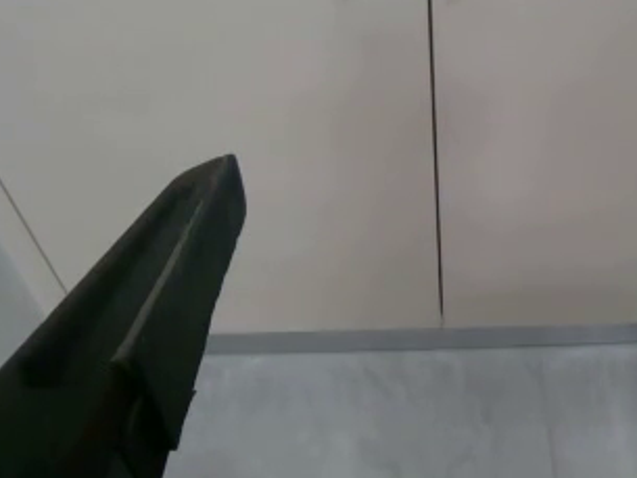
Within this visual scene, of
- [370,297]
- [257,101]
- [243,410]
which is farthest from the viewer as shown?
[243,410]

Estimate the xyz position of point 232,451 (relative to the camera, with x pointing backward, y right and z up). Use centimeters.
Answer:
(-84.8, -9.7, -25.0)

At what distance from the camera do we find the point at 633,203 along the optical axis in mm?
618

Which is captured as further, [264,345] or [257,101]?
[264,345]

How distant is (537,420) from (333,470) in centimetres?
24.8

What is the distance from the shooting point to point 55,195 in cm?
70.2

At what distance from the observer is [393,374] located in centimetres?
87.3

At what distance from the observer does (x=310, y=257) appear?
2.372 ft

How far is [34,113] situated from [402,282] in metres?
0.380

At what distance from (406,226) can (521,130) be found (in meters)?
0.157

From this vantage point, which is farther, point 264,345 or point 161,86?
point 264,345

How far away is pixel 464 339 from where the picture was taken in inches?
34.23

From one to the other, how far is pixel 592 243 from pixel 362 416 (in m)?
0.358

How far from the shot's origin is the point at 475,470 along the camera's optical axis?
0.774m

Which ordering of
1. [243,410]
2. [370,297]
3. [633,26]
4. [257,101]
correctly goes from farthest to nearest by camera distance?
[243,410] > [370,297] > [257,101] > [633,26]

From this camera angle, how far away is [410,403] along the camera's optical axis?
84.4 centimetres

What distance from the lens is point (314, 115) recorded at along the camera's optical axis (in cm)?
59.5

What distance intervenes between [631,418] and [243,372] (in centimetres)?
48.9

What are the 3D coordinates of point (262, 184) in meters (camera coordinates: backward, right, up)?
(-0.659, -0.051, 0.052)

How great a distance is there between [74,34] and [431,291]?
41.7 cm

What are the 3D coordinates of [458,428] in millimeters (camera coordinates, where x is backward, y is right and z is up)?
(-812, 167, -228)

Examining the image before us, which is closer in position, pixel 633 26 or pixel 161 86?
pixel 633 26

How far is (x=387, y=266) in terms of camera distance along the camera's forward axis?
2.366 ft
